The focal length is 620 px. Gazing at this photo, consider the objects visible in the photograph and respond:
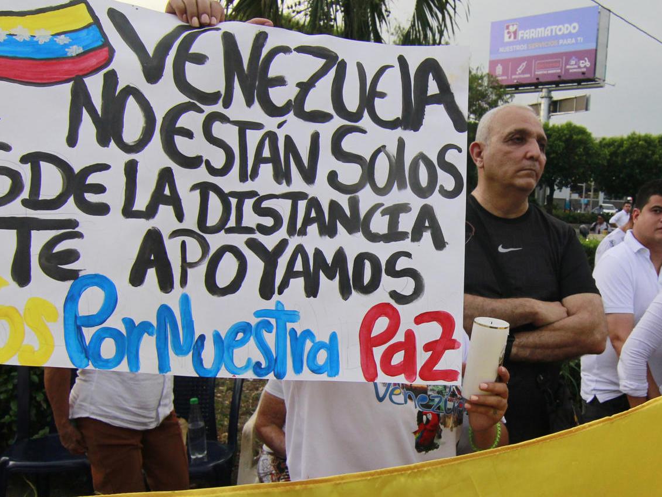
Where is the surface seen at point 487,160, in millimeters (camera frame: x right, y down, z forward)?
(566, -316, 2184)

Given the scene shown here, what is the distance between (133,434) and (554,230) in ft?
6.35

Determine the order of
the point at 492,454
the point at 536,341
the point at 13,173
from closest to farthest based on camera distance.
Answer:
the point at 492,454 < the point at 13,173 < the point at 536,341

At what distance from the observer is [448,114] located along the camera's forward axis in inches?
63.2

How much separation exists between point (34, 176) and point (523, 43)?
164 ft

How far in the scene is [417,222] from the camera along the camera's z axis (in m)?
1.55

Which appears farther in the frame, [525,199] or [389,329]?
[525,199]

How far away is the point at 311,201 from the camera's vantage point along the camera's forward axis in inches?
61.1

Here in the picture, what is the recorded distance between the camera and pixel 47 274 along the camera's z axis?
1.45 metres

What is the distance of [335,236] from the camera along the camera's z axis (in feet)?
5.03

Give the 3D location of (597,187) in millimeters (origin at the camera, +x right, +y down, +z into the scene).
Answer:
(20573, -4745, 46246)

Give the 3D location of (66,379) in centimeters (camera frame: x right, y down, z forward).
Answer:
(-110, 54, 269)

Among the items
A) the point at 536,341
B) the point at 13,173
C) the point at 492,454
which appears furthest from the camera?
the point at 536,341

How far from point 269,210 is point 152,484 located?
1.96 meters

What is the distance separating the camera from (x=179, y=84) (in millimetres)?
1590

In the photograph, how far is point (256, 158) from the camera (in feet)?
5.14

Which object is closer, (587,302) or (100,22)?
(100,22)

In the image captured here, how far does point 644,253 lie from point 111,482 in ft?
8.93

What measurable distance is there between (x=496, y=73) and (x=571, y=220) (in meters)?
15.5

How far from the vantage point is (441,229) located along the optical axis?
1.54 m

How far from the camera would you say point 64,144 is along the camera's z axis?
4.96ft

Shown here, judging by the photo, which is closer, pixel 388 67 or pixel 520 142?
pixel 388 67

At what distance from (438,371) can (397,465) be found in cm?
43
